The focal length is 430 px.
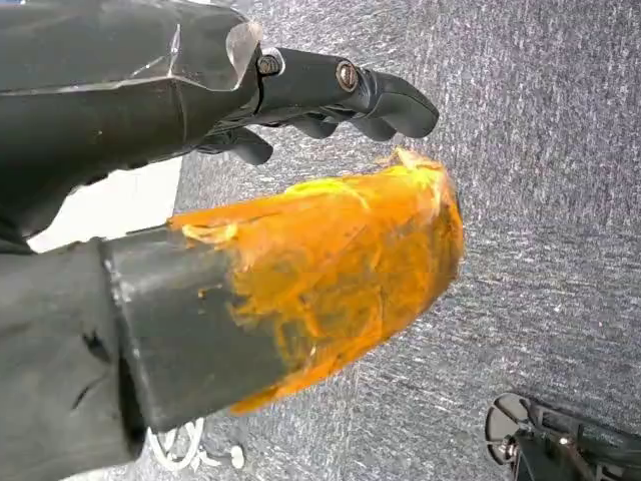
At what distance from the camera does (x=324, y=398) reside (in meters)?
0.75

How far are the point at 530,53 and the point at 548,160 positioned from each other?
0.15 metres

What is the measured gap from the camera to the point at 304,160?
0.84 metres

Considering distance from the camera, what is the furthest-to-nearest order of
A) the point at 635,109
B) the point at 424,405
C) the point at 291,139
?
the point at 291,139 → the point at 424,405 → the point at 635,109

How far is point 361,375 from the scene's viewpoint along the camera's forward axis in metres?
0.69

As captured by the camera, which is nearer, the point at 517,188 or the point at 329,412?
the point at 517,188

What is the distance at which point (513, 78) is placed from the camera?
556mm

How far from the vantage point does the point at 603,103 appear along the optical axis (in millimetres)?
477

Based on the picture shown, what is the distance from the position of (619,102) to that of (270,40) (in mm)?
720

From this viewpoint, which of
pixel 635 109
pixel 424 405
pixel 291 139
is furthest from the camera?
pixel 291 139

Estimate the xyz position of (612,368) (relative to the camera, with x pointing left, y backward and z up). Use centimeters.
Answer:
(-31.0, -44.6, -13.6)

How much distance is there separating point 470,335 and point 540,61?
1.184ft

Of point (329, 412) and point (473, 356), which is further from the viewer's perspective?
point (329, 412)

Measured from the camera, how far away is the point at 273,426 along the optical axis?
2.723 feet

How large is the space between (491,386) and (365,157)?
1.329ft

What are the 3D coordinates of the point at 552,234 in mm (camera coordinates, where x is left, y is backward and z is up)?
(-275, -502, 7)

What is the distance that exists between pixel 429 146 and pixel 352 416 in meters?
0.45

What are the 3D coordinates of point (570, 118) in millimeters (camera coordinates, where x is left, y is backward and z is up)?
(-296, -501, 144)

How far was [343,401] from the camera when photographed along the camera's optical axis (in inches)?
28.11

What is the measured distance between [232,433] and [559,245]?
2.479ft

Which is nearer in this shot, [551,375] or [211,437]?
[551,375]

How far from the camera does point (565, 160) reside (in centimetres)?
50.1

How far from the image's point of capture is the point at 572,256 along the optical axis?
0.48 meters
